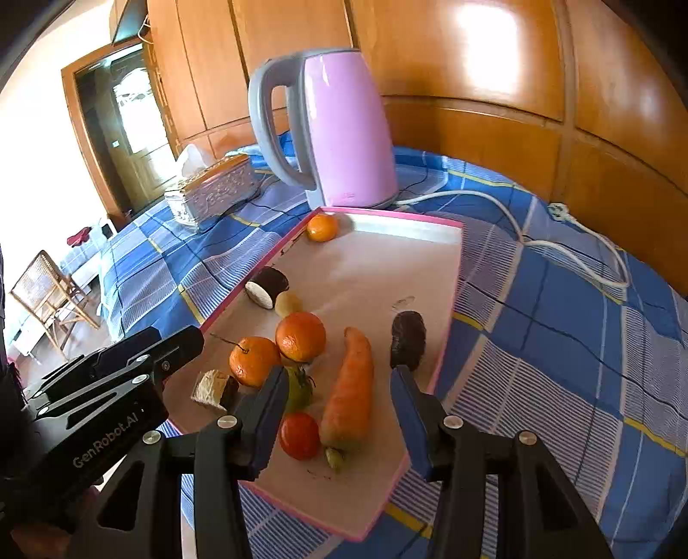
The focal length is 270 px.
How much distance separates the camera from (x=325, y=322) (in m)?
0.23

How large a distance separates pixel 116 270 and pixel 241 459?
22.97 inches

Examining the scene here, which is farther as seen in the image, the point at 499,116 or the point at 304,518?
the point at 499,116

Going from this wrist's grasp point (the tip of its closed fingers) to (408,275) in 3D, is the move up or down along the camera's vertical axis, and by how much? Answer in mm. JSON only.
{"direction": "up", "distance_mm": 59}

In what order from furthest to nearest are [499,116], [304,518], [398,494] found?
1. [499,116]
2. [398,494]
3. [304,518]

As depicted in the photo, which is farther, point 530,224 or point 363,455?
point 530,224

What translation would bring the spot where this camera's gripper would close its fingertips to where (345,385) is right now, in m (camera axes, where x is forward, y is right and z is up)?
(0.027, 0.003, -0.017)

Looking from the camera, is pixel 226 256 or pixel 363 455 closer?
pixel 363 455

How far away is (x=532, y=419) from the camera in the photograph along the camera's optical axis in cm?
13.8

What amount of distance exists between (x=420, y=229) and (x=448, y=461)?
10.21 inches

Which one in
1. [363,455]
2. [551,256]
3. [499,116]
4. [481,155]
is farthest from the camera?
[481,155]

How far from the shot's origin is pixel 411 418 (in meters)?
0.08

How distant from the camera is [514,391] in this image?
0.517ft

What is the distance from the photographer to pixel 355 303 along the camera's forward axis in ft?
0.78

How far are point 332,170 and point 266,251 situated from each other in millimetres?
133

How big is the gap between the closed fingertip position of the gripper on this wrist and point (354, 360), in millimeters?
45

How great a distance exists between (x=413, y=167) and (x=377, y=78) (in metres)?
0.20

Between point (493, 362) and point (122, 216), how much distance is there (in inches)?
110.76

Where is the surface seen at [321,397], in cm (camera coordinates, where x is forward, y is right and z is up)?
(17.8, -1.2, -7.0)

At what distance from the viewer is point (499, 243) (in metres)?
0.25

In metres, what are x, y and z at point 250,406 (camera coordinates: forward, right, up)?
(0.082, -0.030, -0.037)

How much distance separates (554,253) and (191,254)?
1.726ft

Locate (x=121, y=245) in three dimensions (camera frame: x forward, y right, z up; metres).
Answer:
(0.523, -0.585, 0.144)

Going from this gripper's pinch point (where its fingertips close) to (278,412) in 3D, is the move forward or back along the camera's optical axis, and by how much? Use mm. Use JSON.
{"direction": "back", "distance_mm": 39}

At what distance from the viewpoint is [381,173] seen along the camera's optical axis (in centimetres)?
32.2

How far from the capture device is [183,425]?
164 millimetres

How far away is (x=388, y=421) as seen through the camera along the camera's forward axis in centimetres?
15.9
